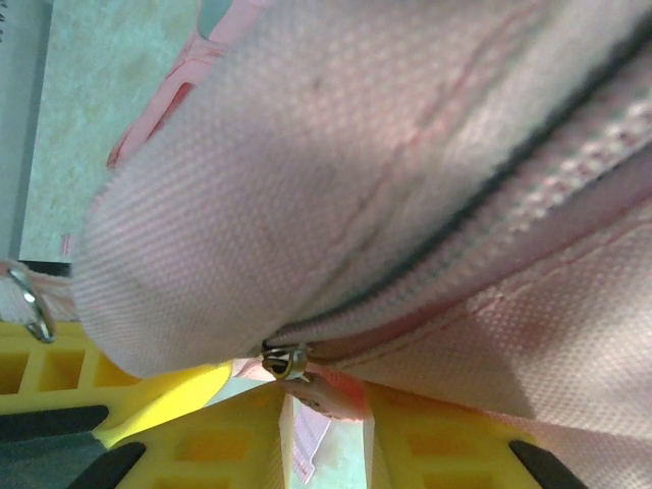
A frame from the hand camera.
How far into the scene is the spot at pixel (318, 342), counting from the camera in metres? Number only.
0.071
How far into the scene is the spot at pixel (67, 379), counting from the camera in metres? Number only.
0.095
How far into the scene is the spot at pixel (284, 296), counting from the camera in metres? Number only.
0.060
How far into the scene is the spot at pixel (374, 343), counting from the camera in metres? Number only.
0.067
How far into the scene is the spot at pixel (101, 84), counting from the camera in metres? Number only.
0.481
